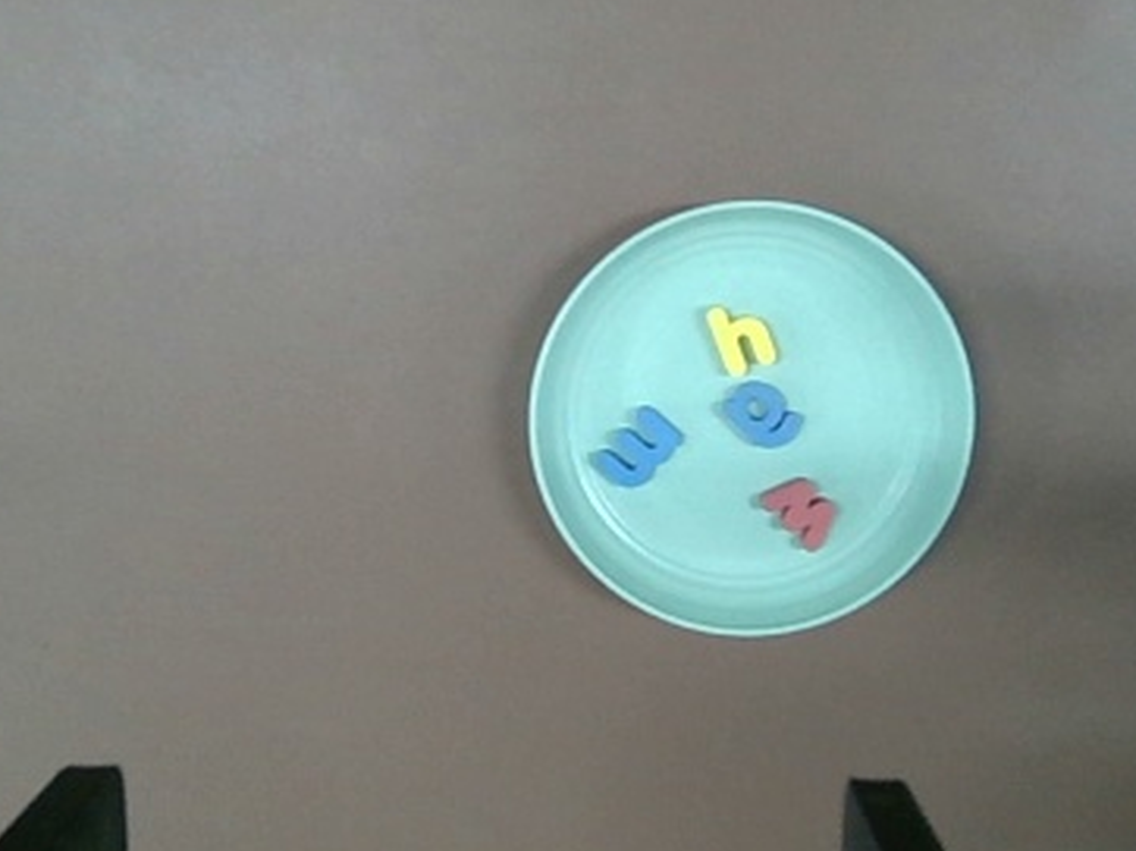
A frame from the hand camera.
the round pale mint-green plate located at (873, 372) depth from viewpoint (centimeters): 56
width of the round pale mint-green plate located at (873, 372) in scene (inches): 8
